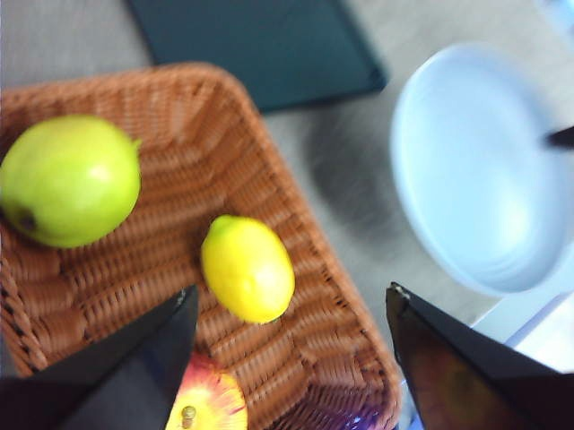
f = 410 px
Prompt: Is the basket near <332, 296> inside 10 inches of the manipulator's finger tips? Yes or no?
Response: Yes

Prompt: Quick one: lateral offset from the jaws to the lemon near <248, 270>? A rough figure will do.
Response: Looks like 3 centimetres left.

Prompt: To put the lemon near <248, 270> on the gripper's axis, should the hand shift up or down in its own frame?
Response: In the gripper's frame, the vertical direction toward the lemon near <248, 270> is down.

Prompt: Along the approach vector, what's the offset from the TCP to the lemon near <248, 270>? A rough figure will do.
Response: It's 12 centimetres.

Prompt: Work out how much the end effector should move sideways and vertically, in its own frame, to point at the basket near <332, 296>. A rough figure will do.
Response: It's 3 centimetres right and 9 centimetres down in the gripper's frame.

